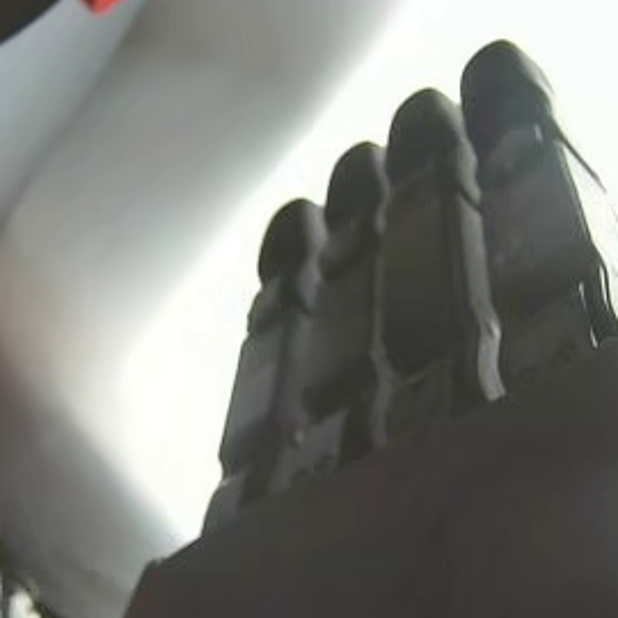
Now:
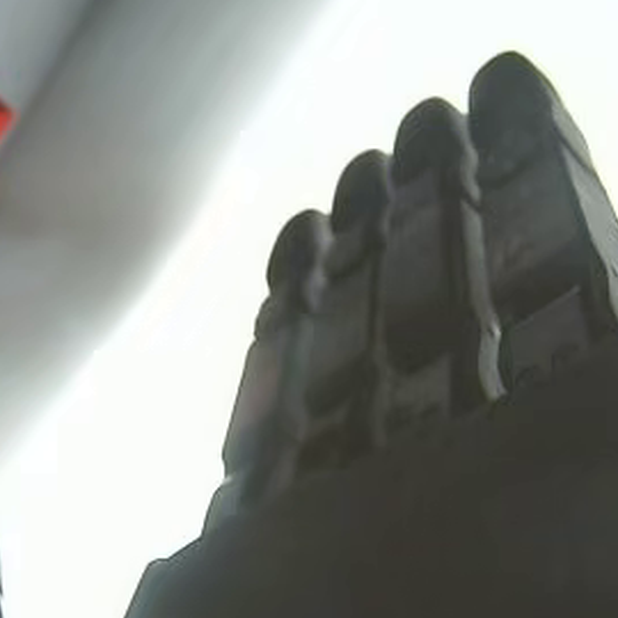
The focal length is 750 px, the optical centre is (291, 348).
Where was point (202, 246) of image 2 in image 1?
[377, 71]
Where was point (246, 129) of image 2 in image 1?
out of view
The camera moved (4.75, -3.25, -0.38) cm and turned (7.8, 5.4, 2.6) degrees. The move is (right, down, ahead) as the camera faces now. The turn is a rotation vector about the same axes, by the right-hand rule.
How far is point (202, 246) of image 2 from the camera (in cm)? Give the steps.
Same point in image 1: (377, 71)
Lens distortion: small
With the camera's turn undone = (377, 71) rotated by (-7.8, -5.4, -2.6) degrees = (294, 181)
Shift in x = 294 − 202 = 92 px
Pixels from centre = 294 − 291 = 3 px
Depth = (focal length × move right − pixels from centre × move ahead) ÷ shift = (750 × 4.75 − 3 × (-0.38)) ÷ 92 = (3562.5 − (-1.14)) ÷ 92 = 3563.64 ÷ 92 = 38.7 cm
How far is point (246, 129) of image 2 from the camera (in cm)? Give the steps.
Same point in image 1: out of view, so can't triangulate
Depth by eye ≈ 36.7 cm
